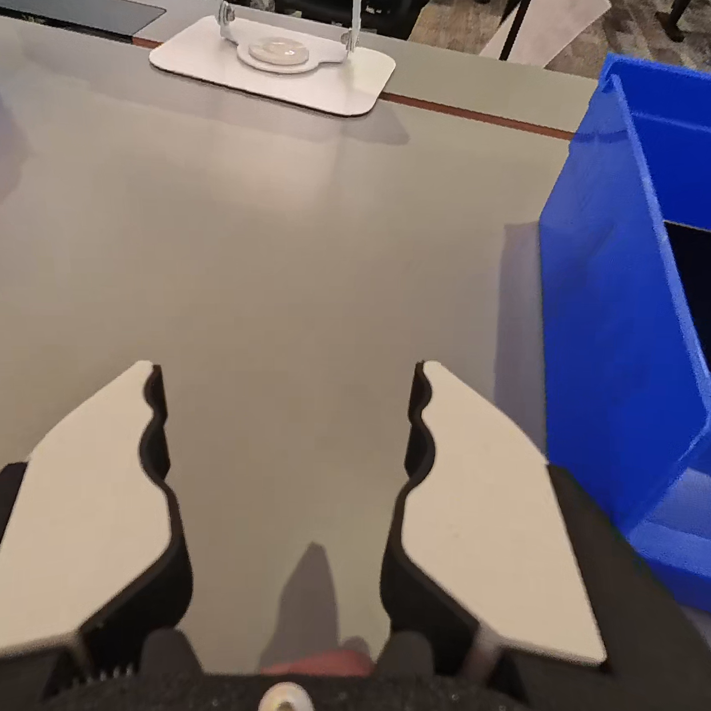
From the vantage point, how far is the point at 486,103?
20.29 inches

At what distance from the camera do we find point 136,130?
14.53 inches

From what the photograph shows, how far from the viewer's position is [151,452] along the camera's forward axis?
8.8 cm

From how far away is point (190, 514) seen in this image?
18.1cm

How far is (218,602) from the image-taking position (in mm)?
162

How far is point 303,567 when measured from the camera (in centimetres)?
17.8

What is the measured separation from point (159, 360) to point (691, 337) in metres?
0.215

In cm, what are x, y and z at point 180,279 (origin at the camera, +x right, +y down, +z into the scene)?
(-10.8, -4.5, 27.1)

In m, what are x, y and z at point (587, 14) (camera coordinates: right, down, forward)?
(0.860, -1.303, 2.068)

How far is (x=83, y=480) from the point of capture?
7.5 centimetres

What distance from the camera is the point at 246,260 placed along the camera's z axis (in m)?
0.292

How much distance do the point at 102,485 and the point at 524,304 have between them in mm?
288

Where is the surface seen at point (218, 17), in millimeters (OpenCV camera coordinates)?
(-147, -344, 491)

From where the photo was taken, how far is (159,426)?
0.094 meters
